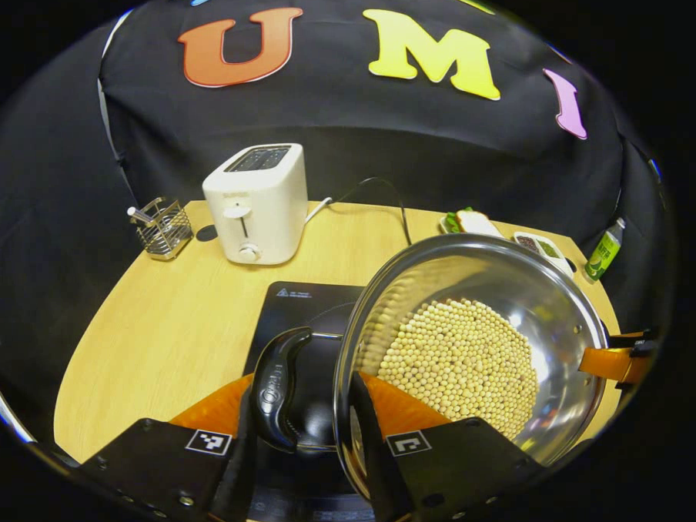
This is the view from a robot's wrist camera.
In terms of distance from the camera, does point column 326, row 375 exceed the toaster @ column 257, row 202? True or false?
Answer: false
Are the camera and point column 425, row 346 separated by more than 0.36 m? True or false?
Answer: false
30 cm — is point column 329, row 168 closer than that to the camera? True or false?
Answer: false
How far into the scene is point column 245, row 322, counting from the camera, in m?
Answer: Point column 245, row 322 has a depth from the camera of 0.278 m.
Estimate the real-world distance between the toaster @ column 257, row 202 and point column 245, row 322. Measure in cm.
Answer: The Euclidean distance from the toaster @ column 257, row 202 to point column 245, row 322 measures 17.0 cm.
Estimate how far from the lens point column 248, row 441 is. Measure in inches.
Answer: Point column 248, row 441 lies at roughly 2.6 in from the camera.
